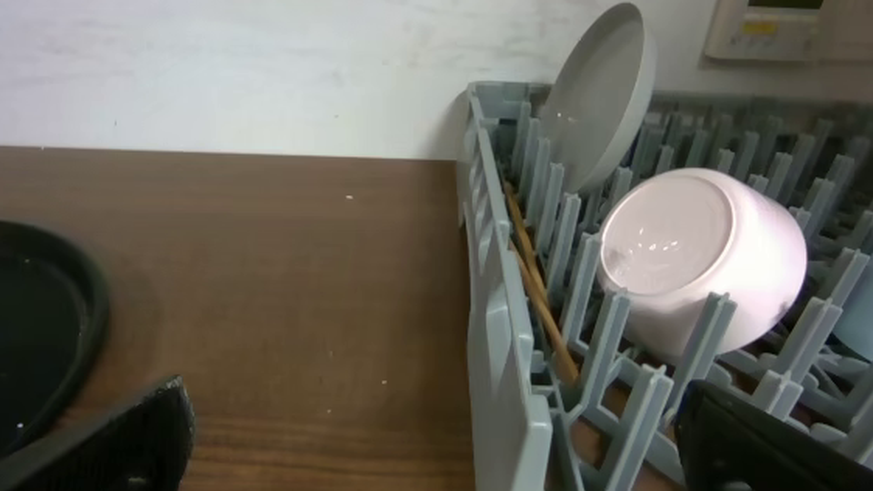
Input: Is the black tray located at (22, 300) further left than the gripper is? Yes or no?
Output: yes
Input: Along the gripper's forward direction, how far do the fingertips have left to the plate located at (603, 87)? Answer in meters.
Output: 0.357 m
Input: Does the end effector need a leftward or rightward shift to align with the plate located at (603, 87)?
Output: right
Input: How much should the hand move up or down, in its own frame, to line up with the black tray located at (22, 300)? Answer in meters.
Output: 0.132 m down
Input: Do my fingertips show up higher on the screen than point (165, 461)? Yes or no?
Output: yes
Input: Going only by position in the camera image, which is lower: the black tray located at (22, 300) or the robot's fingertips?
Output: the robot's fingertips
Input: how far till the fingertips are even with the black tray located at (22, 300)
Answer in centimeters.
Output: 23.0 cm
